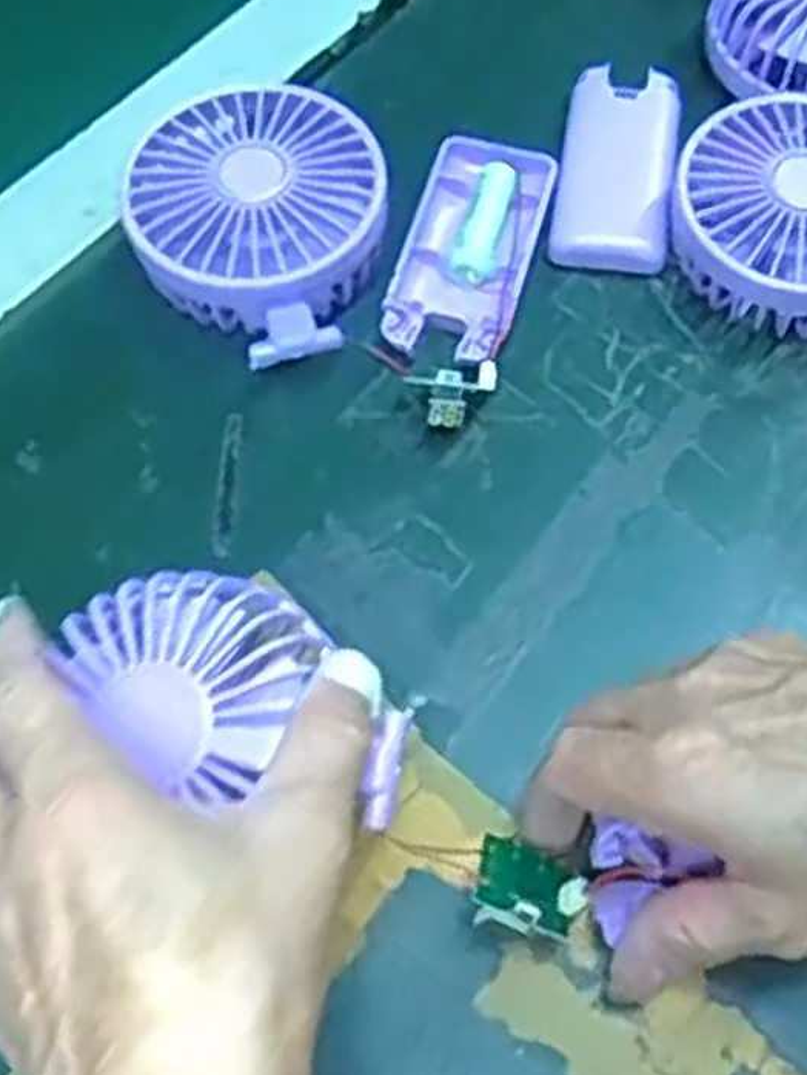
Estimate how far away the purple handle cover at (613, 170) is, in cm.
47.0
